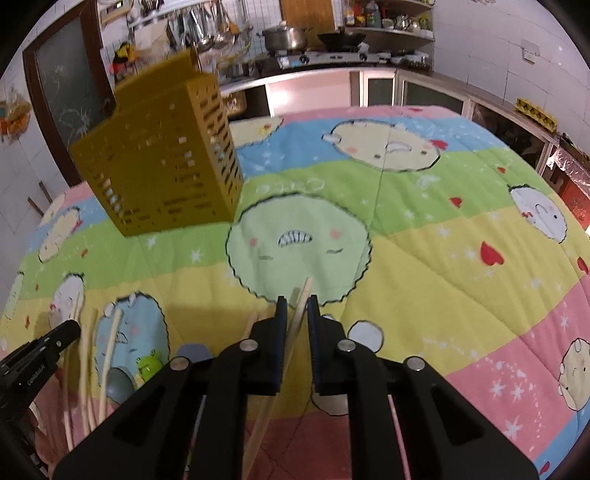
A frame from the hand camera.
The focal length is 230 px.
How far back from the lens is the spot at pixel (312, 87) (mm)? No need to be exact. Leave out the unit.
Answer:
1019
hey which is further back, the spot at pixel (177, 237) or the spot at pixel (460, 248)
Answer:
spot at pixel (177, 237)
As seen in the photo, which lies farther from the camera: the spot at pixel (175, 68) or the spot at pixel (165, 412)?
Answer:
spot at pixel (175, 68)
